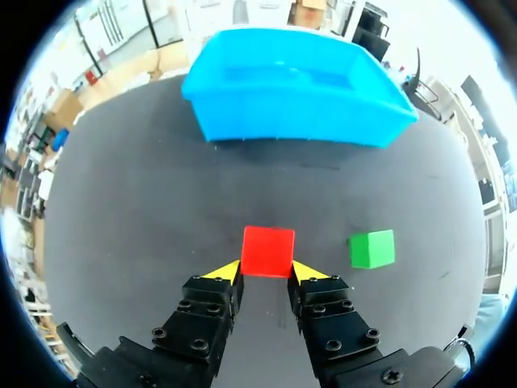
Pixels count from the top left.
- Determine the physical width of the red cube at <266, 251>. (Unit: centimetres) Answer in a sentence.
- Side to side, the width of the red cube at <266, 251> is about 3.6 centimetres.
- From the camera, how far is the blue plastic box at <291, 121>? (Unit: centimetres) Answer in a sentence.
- The camera is separated from the blue plastic box at <291, 121> by 14.3 centimetres.
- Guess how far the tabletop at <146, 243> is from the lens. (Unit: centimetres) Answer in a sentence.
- Along the camera's viewing axis, the tabletop at <146, 243> is 13.0 centimetres out.
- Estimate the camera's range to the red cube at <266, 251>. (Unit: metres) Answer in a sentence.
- The z-distance from the camera to the red cube at <266, 251> is 0.111 metres.
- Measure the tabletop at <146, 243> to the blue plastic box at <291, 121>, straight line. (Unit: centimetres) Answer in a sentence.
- The tabletop at <146, 243> and the blue plastic box at <291, 121> sit about 17.8 centimetres from each other.
